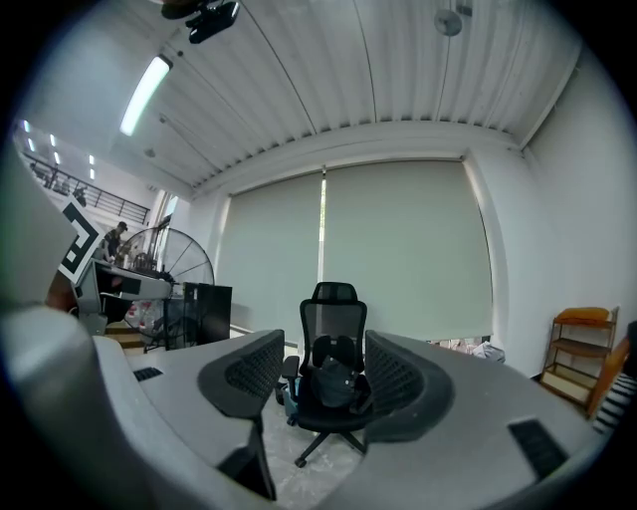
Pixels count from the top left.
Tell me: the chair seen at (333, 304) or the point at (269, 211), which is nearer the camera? the chair seen at (333, 304)
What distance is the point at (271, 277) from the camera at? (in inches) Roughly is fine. 56in
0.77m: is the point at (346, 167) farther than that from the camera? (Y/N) Y
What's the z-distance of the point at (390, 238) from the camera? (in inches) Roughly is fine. 44in
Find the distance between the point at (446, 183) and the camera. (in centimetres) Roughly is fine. 100cm
